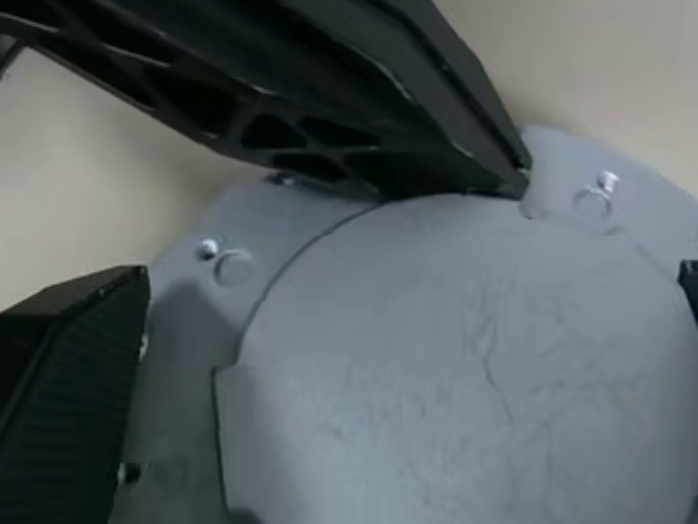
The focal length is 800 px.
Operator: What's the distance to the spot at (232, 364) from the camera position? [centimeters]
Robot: 9.4 cm.
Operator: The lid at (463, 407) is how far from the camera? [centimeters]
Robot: 8.9 cm.
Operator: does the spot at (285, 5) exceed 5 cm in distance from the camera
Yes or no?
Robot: Yes.
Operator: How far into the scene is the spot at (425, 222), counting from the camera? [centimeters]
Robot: 10.6 cm.
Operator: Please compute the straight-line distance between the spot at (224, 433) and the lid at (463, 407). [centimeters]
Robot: 2.6 cm.
